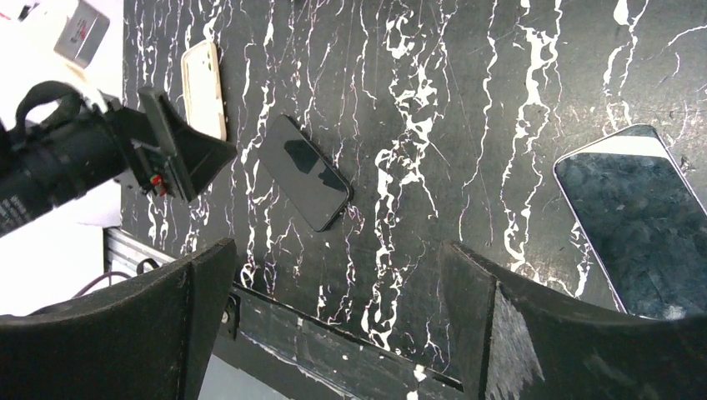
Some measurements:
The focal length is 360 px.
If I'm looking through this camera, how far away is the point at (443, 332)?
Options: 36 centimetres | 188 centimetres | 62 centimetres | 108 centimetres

36 centimetres

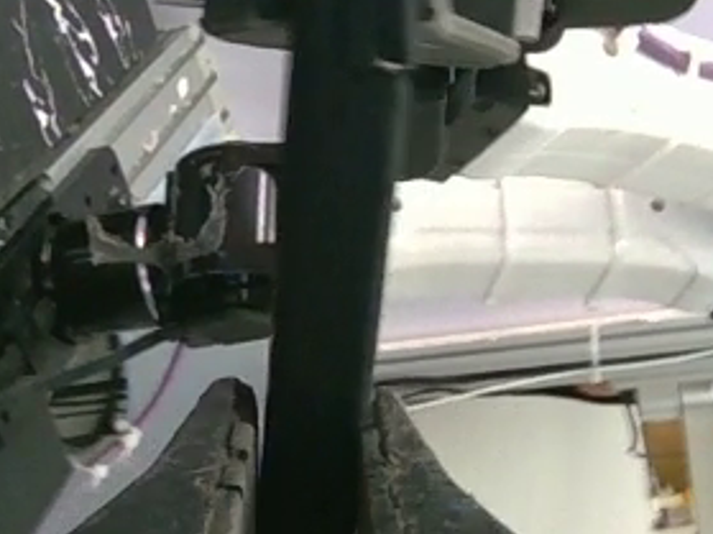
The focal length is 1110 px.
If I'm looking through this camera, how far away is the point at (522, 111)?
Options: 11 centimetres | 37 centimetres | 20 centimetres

37 centimetres

